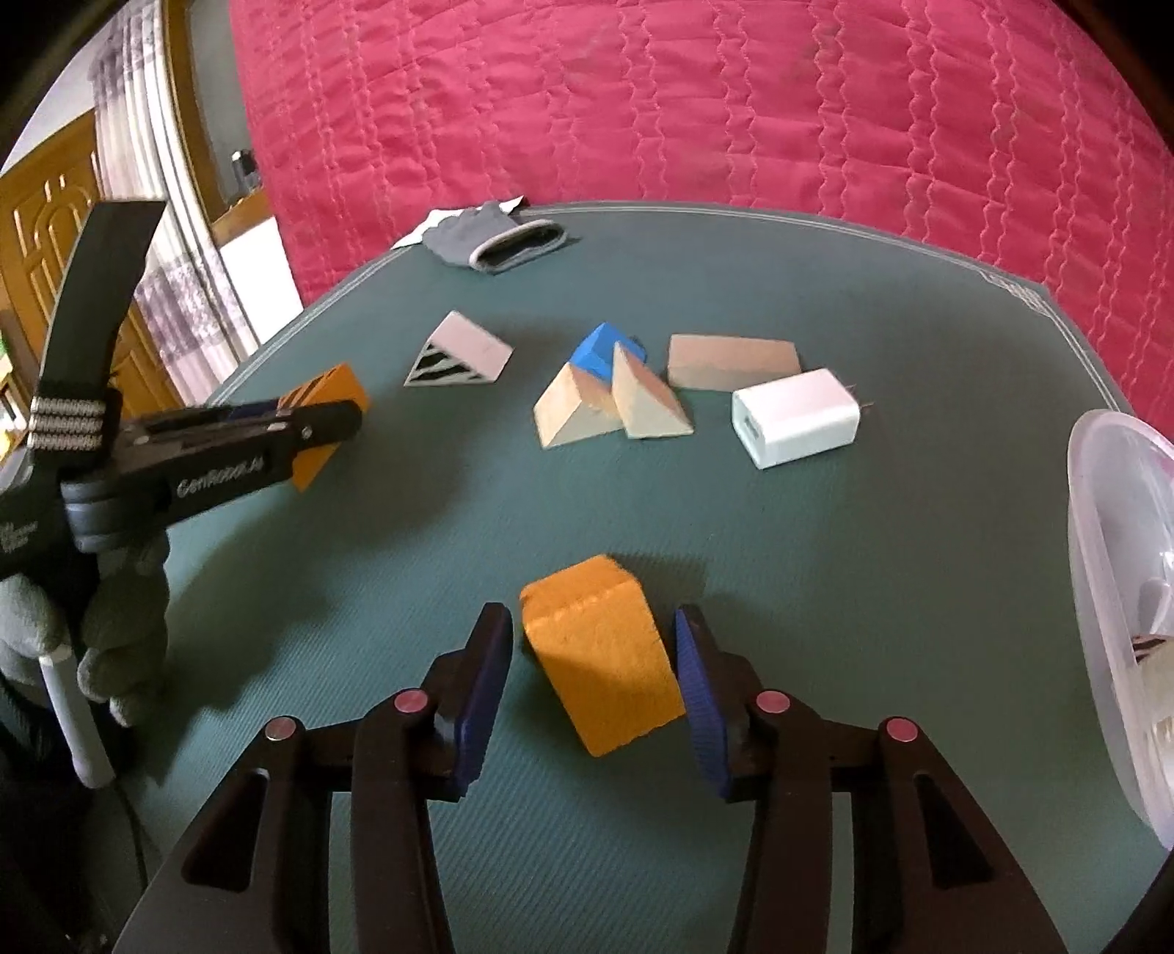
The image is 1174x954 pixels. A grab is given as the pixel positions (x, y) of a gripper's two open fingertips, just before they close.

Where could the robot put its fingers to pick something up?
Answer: [[542, 368], [699, 437]]

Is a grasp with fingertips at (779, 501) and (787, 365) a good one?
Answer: No

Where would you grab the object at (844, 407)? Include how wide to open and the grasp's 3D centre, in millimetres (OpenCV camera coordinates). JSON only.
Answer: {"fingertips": [[701, 413], [872, 426]], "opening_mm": 75, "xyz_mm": [83, -32, 170]}

